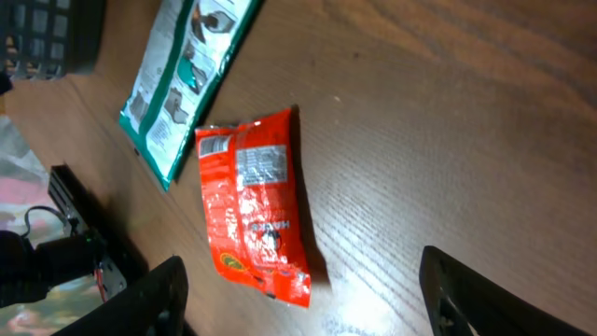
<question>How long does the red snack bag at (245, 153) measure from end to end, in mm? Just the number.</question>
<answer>157</answer>
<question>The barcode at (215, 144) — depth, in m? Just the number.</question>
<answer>0.279</answer>
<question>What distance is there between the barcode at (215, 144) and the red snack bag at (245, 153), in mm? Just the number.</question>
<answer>39</answer>
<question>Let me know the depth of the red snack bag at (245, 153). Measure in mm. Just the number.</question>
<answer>259</answer>
